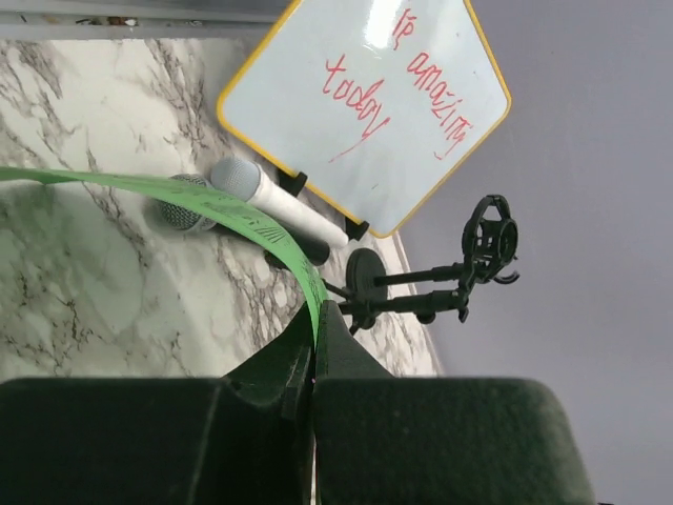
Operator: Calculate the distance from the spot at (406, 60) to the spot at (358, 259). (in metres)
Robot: Approx. 0.281 metres.
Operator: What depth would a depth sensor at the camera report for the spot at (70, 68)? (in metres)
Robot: Approx. 0.313 metres.
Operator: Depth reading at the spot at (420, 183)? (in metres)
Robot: Approx. 0.612 metres.
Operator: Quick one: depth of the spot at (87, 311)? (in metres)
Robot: Approx. 0.298 metres.
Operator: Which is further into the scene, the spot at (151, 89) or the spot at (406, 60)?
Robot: The spot at (406, 60).
